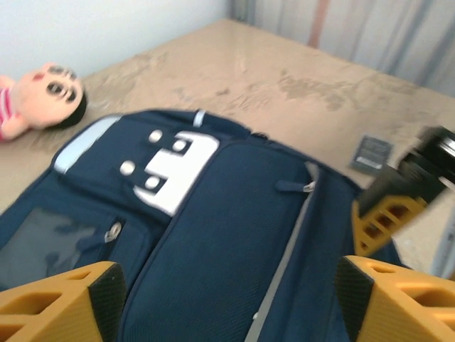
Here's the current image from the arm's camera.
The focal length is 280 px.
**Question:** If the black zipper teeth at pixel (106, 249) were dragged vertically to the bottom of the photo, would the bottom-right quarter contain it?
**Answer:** No

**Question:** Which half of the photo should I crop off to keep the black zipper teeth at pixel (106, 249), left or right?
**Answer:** Right

